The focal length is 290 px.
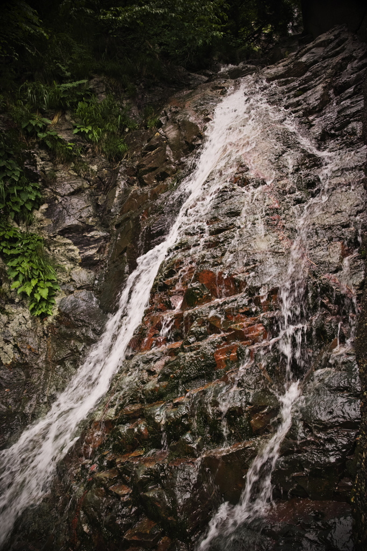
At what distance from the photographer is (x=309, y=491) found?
255 cm

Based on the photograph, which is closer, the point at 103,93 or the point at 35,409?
the point at 35,409

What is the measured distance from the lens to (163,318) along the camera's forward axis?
13.0 ft

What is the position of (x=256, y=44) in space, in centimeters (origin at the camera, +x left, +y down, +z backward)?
(-277, -876, -1115)

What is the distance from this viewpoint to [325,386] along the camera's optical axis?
2.83m

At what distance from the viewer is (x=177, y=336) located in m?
3.76

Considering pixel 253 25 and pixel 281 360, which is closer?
pixel 281 360

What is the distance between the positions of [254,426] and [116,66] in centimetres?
1017

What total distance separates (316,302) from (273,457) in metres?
1.71

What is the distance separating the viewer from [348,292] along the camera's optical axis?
10.9ft

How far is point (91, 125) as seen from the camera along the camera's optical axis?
7.54 metres

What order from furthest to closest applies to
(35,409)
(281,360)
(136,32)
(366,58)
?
1. (136,32)
2. (366,58)
3. (35,409)
4. (281,360)

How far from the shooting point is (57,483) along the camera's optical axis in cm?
349

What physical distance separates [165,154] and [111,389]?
522 centimetres

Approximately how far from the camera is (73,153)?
7043 mm

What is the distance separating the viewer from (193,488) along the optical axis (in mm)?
2803

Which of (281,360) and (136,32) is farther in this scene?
(136,32)

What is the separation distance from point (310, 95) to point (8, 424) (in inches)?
325

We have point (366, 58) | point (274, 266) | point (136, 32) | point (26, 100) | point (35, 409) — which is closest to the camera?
point (274, 266)

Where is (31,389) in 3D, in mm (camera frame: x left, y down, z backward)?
(2478, 1852, -4789)

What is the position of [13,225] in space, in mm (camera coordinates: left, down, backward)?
(3449, -1010, -5969)

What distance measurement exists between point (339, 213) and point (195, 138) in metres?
4.15

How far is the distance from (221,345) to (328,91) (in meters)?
5.73
